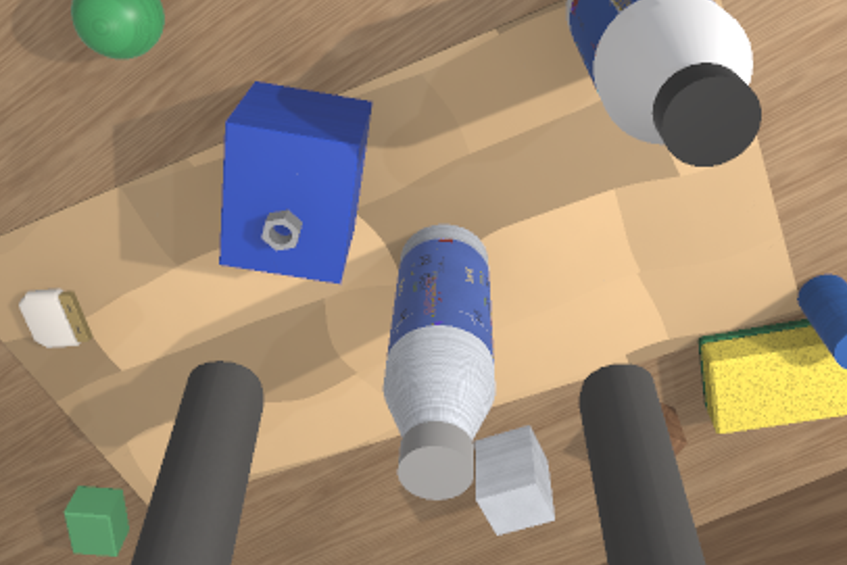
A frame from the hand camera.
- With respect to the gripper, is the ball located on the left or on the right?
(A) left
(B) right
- (A) left
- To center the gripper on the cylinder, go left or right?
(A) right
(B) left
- (A) right
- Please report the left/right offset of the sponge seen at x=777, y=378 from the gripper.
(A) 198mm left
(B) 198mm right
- (B) 198mm right
